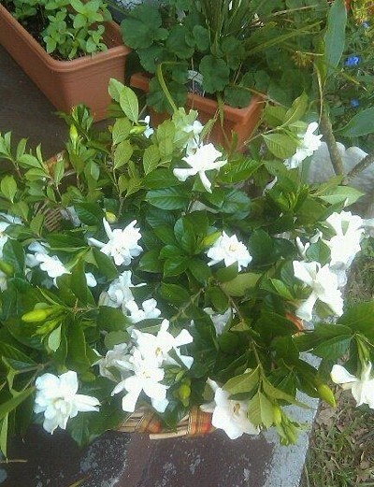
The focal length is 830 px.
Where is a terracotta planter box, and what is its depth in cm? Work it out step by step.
Position in the image: (209, 110)
Opposite edges: (131, 85), (254, 126)
Apparent size = sqrt((254 - 131)**2 + (126 - 85)**2) = 130 px
True size ~ 25.0 cm
Depth = focal length * true size / apparent size = 830 * 25.0 / 130 = 159.6 cm
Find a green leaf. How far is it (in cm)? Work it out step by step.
Position in the image: (77, 347)
Opposite edges: (72, 320), (79, 371)
Apparent size = sqrt((79 - 72)**2 + (371 - 320)**2) = 51 px
True size ~ 6.0 cm
Depth = focal length * true size / apparent size = 830 * 6.0 / 51 = 97.6 cm
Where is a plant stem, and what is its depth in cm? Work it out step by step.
Position in the image: (331, 143)
Opposite edges: (323, 110), (340, 174)
Apparent size = sqrt((340 - 323)**2 + (174 - 110)**2) = 66 px
True size ~ 10.9 cm
Depth = focal length * true size / apparent size = 830 * 10.9 / 66 = 137.1 cm
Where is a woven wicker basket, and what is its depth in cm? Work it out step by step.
Position in the image: (159, 430)
Opposite edges: (120, 425), (211, 424)
Apparent size = sqrt((211 - 120)**2 + (425 - 424)**2) = 91 px
True size ~ 12.2 cm
Depth = focal length * true size / apparent size = 830 * 12.2 / 91 = 111.3 cm
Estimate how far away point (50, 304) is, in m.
0.97
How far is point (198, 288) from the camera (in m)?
1.08
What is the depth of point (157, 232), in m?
1.06
